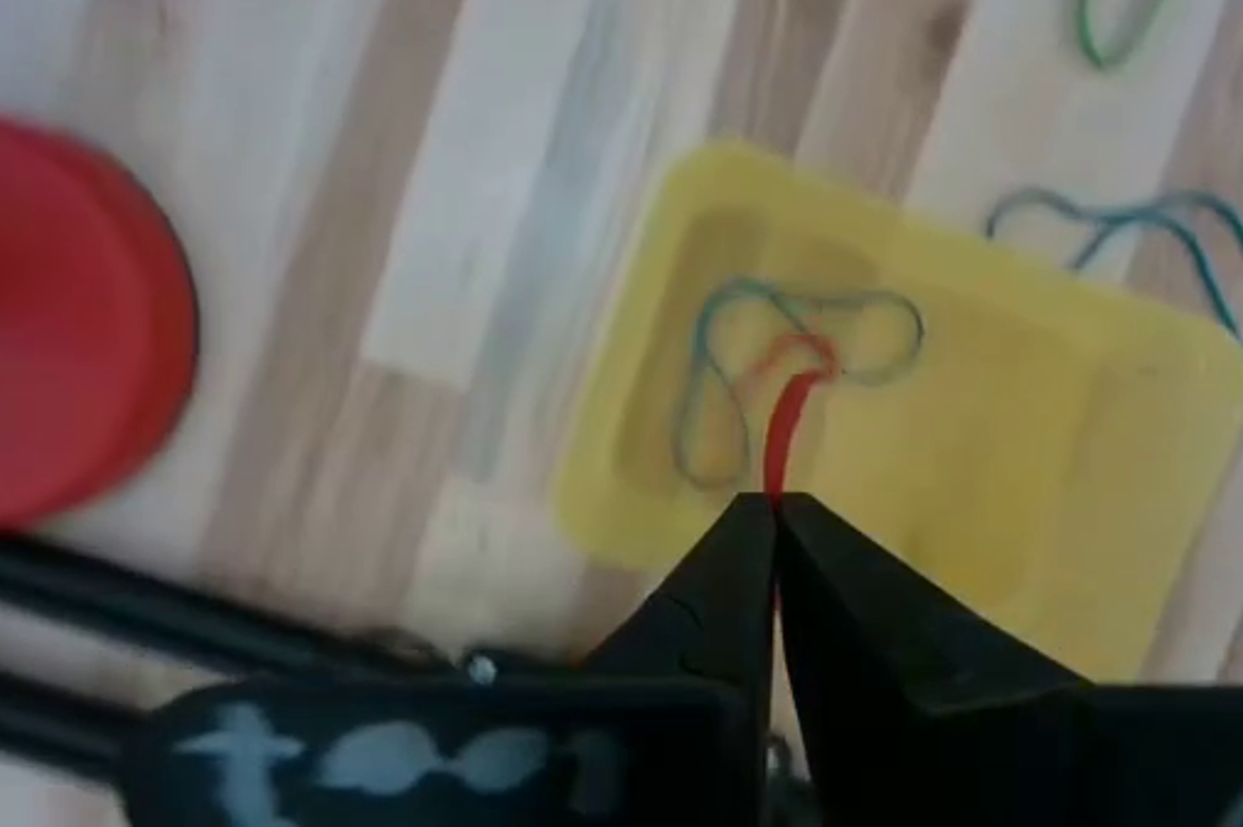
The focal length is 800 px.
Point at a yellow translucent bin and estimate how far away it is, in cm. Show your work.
Location: (1025, 461)
Endpoints: (610, 330), (1188, 548)
Apparent size = sqrt((1188 - 610)^2 + (548 - 330)^2) = 618 px
True size: about 23.9 cm
Depth = focal length * true size / apparent size = 800 * 23.9 / 618 = 30.9 cm
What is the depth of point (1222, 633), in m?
0.31
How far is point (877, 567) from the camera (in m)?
0.08
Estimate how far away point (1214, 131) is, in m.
0.29
